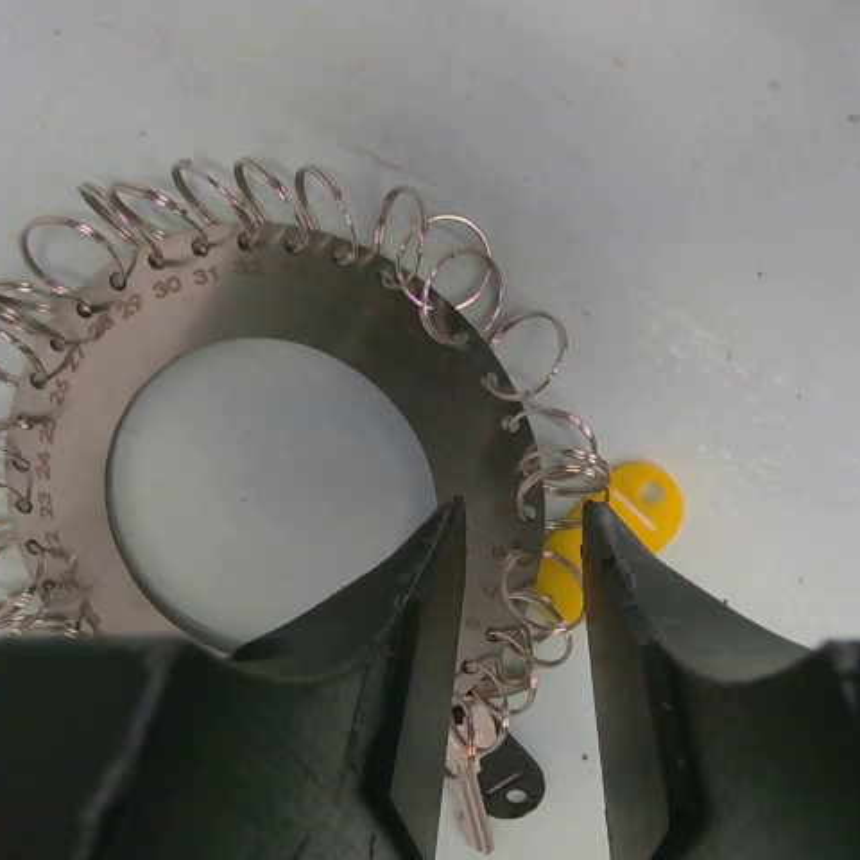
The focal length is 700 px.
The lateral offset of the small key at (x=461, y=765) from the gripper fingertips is 1.7 cm left.
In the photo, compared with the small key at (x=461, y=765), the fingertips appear higher.
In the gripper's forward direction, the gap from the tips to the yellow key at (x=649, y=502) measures 1.7 cm.
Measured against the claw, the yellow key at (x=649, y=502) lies right.
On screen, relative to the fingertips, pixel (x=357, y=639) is lower.
